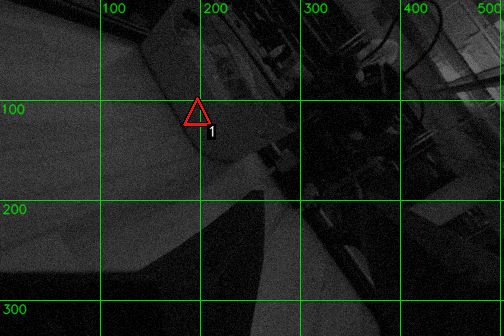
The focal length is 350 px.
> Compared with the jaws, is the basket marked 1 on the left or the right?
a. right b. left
b. left
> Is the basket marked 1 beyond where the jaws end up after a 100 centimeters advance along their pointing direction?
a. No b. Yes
a. No
